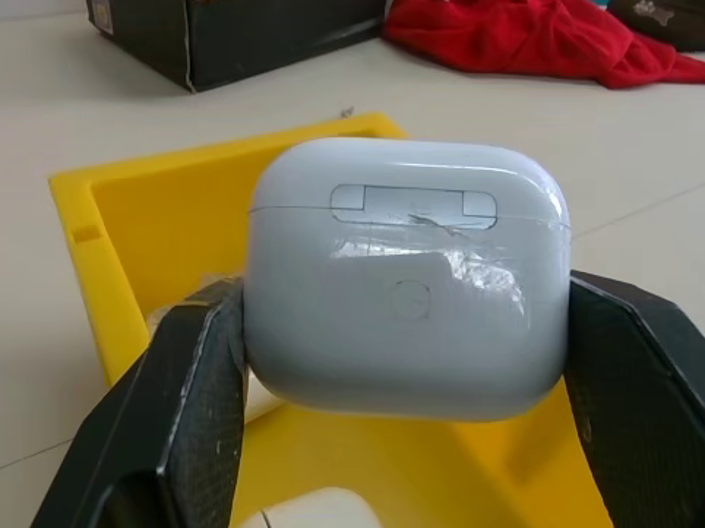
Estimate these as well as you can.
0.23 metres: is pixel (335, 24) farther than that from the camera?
yes
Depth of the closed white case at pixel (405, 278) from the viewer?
8.8 centimetres or so.
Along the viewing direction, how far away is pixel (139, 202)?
It's about 19.6 centimetres away.
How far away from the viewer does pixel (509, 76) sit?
That's 47.6 centimetres.
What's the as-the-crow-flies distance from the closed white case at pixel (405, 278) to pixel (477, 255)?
I get 1.2 centimetres.
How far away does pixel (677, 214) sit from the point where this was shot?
The depth is 33.8 centimetres.
